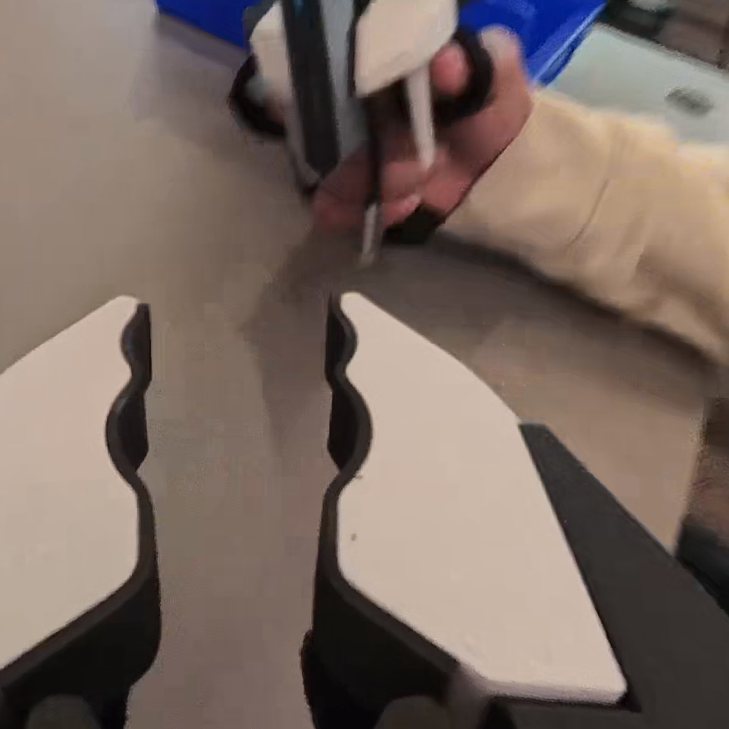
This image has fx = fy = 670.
Relative to the camera, the spot at pixel (x=95, y=316) sits at a depth of 10.9 cm.
As far as I can tell, the spot at pixel (x=575, y=113) is 34.4 cm from the camera.
As far as I can tell, the spot at pixel (x=205, y=7) is 46.8 cm from the camera.
